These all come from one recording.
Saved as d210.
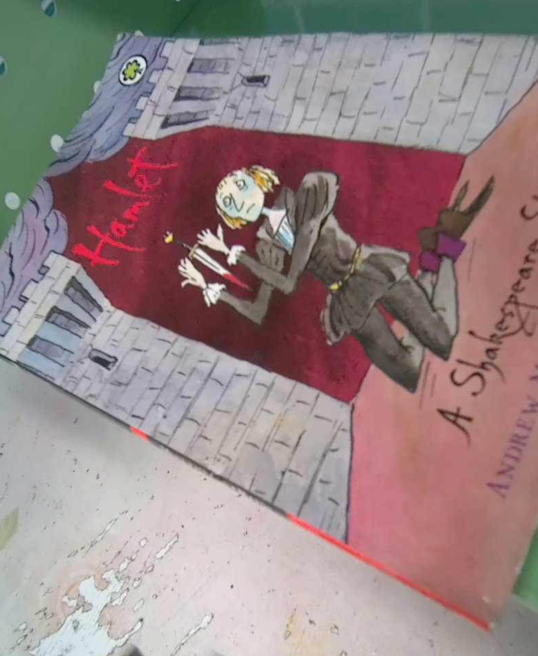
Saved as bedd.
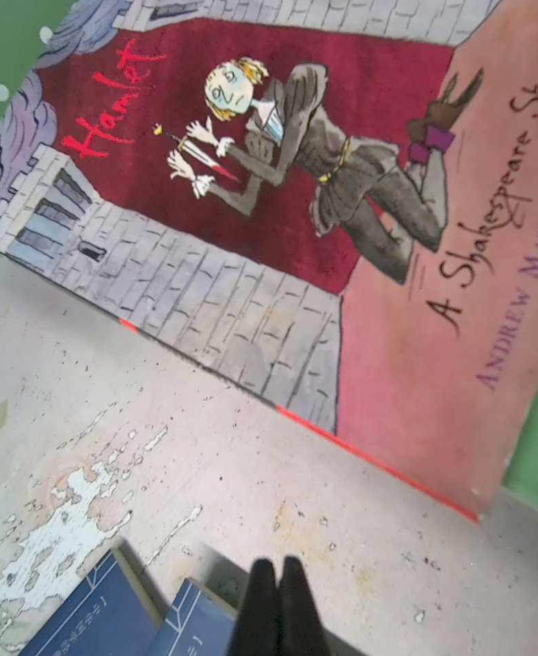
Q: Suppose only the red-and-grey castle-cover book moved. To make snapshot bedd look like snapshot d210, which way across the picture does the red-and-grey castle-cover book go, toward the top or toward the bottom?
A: toward the bottom
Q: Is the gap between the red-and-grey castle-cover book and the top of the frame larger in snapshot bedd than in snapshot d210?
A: no
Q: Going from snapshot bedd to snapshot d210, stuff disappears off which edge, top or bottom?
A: bottom
